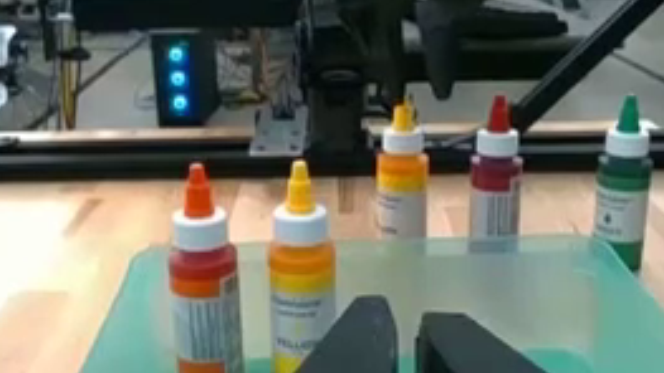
What's the distance from my viewpoint to the spot at pixel <251, 326>? Measure in meters. Reply in plain English.
It's 0.490m away.

What's the distance from my viewpoint to the spot at pixel <180, 275>? Measure in meters. Reply in plain English.
It's 0.424m away.

What's the distance from my viewpoint to the spot at pixel <458, 137>? Measure in meters. Reply in plain English.
It's 0.826m away.

